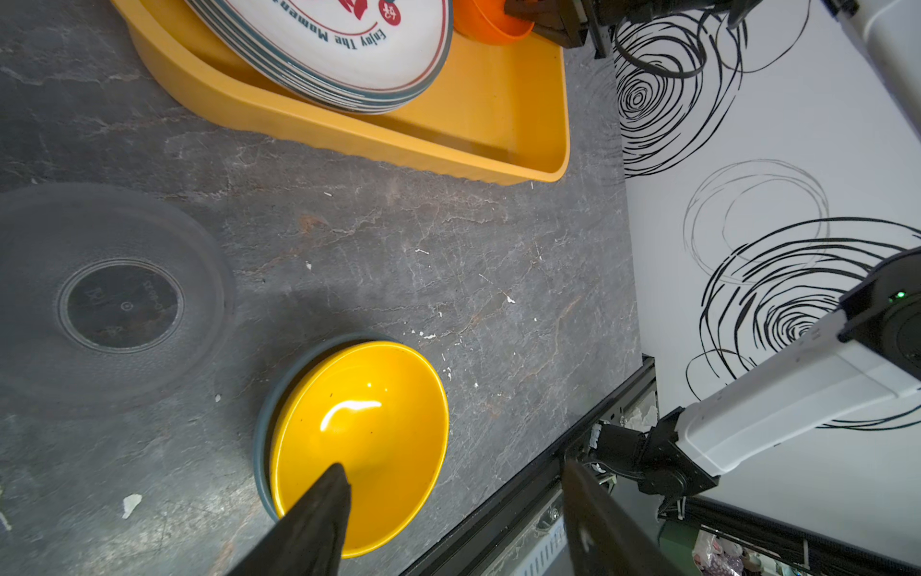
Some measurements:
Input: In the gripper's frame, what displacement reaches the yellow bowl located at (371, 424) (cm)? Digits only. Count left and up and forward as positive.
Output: 6, -10, 11
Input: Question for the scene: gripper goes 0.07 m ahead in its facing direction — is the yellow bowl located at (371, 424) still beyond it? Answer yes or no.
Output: Yes.
